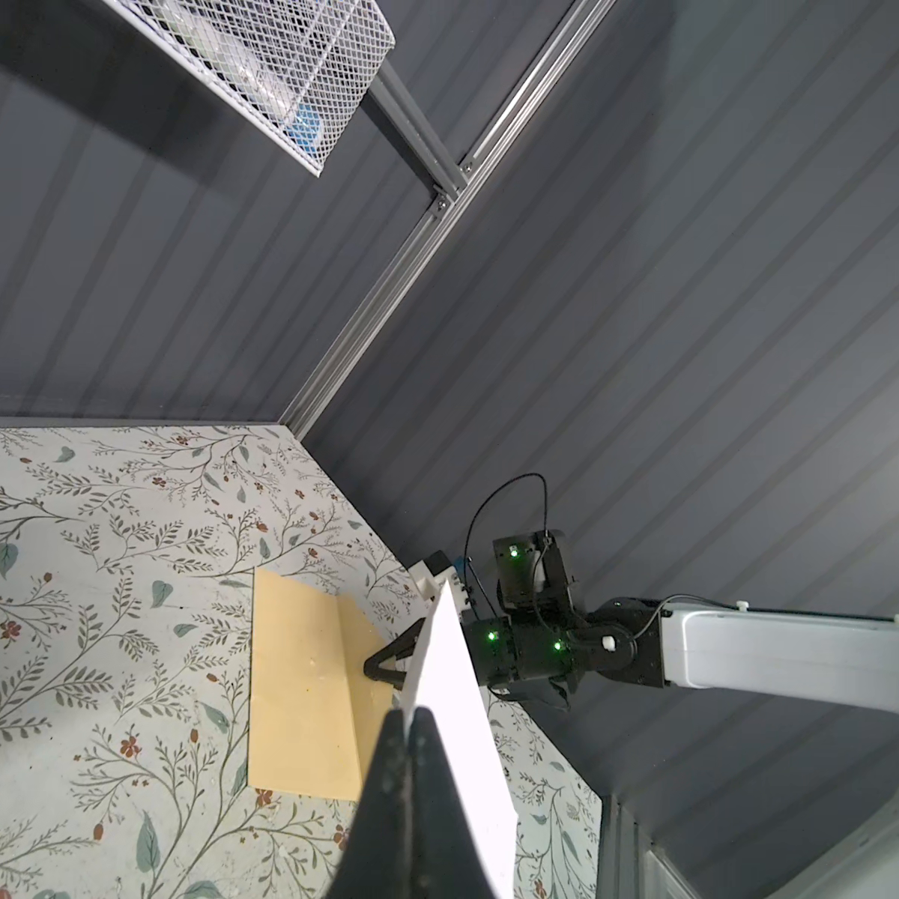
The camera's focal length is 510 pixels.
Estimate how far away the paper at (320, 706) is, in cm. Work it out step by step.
Physical size ≈ 20.7 cm
Edge pixels: (317, 796), (324, 594)
Apparent size = sqrt((324 - 317)^2 + (796 - 594)^2) = 202 px
Depth = focal length * physical size / apparent size = 510 * 20.7 / 202 = 52.3 cm
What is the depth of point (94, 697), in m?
0.358
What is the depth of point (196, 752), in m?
0.379
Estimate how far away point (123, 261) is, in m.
0.485
